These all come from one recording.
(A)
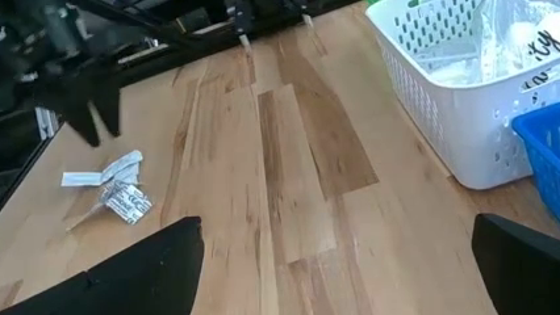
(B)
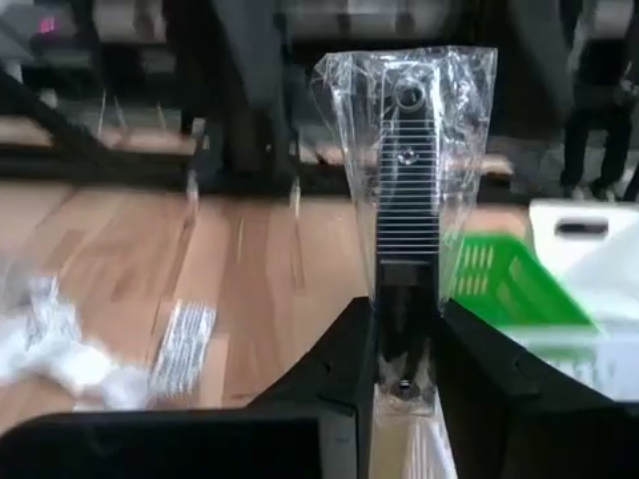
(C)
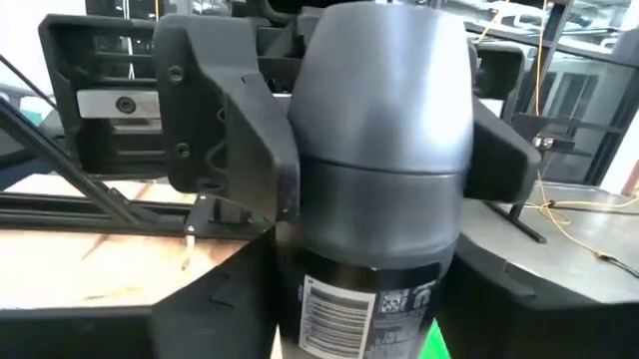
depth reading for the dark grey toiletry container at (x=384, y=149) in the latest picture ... 63 millimeters.
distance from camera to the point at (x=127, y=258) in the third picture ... 422 millimeters.
